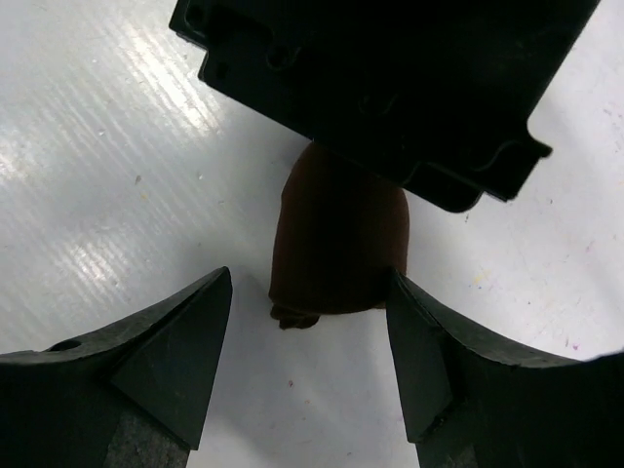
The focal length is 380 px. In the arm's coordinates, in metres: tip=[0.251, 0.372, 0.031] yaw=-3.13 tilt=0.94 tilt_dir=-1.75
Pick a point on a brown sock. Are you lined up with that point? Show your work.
Brown sock: pixel (337, 234)
Spot straight below the gripper: (306, 279)
Error right in the picture ≈ 0.009 m
Error up in the picture ≈ 0.018 m
Picture right, in the arm's axes = (cos(yaw), sin(yaw)) = (cos(-3.13), sin(-3.13)) = (-1.000, -0.012)
Picture up, in the arm's axes = (-sin(yaw), cos(yaw)) = (0.012, -1.000)
Move = error right · picture right + error up · picture up = 0.009 · (-1.000, -0.012) + 0.018 · (0.012, -1.000) = (-0.009, -0.018) m
New position = tip + move = (0.251, 0.372) + (-0.009, -0.018) = (0.242, 0.354) m
Length of the move = √((-0.009)² + (-0.018)²) = 0.02012 m
Lined up (within 0.02 m)? 0.02012 ≥ 0.02, so no
